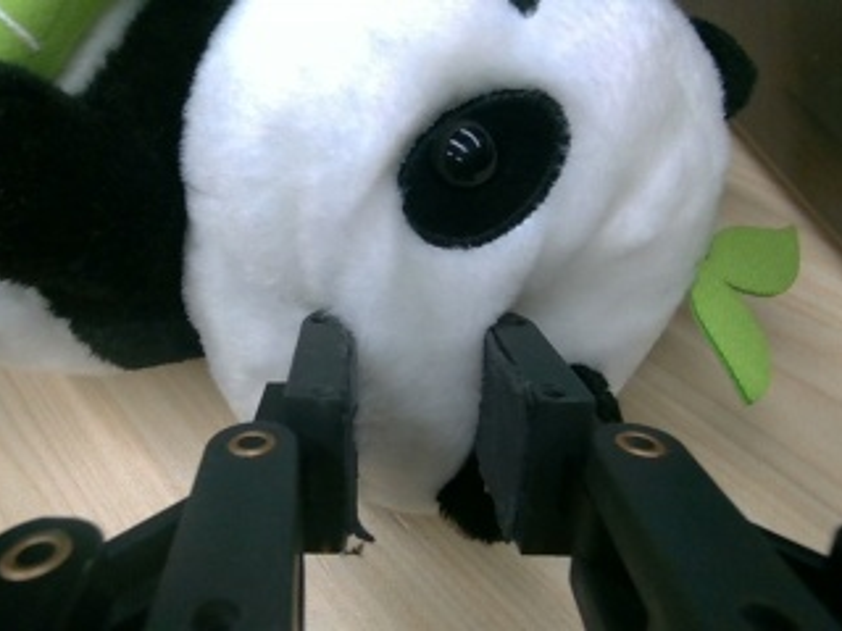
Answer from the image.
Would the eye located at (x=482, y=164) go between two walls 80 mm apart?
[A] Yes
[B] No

A

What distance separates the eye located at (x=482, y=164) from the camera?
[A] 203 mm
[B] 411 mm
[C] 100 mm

C

